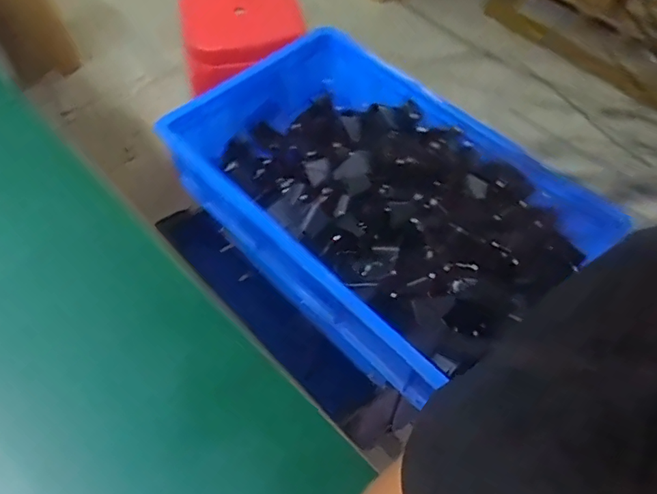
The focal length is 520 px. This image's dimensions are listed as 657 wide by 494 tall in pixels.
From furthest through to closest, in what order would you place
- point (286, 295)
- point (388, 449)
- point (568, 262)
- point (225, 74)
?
point (225, 74), point (388, 449), point (286, 295), point (568, 262)

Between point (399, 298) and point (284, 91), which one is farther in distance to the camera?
point (284, 91)

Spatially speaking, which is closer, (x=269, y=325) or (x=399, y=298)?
(x=399, y=298)

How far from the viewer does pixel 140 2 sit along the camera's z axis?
1.765 metres

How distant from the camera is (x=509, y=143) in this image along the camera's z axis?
802 mm

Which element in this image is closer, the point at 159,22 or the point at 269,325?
the point at 269,325

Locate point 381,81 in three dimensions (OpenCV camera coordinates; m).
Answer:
(0.094, -0.294, 0.919)

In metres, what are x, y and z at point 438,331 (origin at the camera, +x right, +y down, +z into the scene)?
(0.139, 0.107, 0.648)

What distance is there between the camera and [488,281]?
27.80 inches

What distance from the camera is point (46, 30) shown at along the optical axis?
1.401 m

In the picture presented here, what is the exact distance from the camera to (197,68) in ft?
4.101

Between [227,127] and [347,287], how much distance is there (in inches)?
16.34

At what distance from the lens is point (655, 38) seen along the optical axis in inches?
49.29

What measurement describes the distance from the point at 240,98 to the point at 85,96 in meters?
0.854

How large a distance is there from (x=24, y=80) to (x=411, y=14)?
1452 mm

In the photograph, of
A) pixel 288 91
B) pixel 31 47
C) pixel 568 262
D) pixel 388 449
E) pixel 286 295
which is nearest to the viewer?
pixel 568 262

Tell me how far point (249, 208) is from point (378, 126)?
0.254 metres

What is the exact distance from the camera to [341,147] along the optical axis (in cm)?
86.5

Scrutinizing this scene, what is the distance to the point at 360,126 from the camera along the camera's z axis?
85.2 cm

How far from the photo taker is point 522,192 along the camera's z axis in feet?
2.623

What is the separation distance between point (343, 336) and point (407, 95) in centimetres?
43.0

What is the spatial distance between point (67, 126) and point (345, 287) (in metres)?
1.262

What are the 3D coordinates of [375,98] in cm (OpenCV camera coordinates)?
(8.6, -27.0, 93.8)
